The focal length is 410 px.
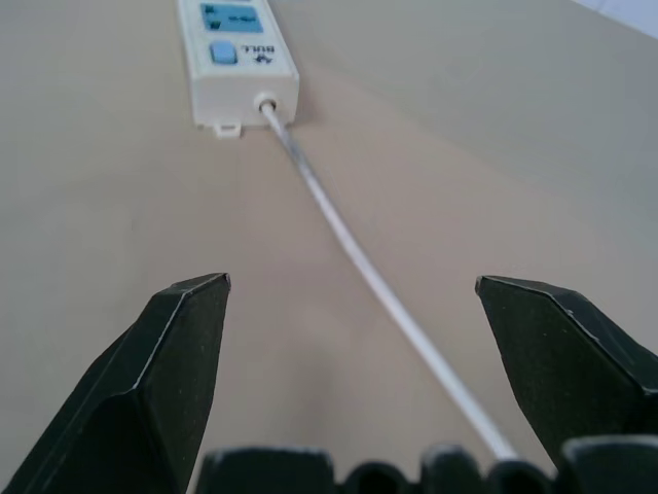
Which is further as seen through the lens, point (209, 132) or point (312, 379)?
point (209, 132)

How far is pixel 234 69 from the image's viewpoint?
22.5 cm

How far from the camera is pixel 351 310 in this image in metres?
0.196

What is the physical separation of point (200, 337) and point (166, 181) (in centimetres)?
16.2

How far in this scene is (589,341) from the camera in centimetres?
6.5

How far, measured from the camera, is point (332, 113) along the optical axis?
0.279 meters

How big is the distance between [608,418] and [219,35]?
26.1 centimetres

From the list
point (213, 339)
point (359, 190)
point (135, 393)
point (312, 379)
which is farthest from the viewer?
point (359, 190)

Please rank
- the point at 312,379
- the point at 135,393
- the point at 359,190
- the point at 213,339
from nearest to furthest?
the point at 135,393, the point at 213,339, the point at 312,379, the point at 359,190

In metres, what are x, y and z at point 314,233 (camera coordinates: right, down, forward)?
(-0.005, -0.007, 0.222)

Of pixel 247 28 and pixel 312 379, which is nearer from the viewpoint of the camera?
pixel 312 379

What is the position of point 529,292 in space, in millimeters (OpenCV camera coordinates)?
(41, 9, 81)

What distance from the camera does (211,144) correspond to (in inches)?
9.68

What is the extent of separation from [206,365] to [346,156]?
0.636ft

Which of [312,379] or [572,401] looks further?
[312,379]

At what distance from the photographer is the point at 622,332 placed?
0.066 meters

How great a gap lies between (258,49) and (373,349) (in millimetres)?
184

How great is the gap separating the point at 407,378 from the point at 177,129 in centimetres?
19.4

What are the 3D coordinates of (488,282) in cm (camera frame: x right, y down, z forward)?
(4.0, 0.9, 9.9)

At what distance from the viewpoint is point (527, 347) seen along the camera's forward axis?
8.1 centimetres

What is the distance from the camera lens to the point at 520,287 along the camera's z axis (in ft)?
0.276

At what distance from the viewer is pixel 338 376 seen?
0.566ft

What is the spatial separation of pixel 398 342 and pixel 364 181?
3.98 inches
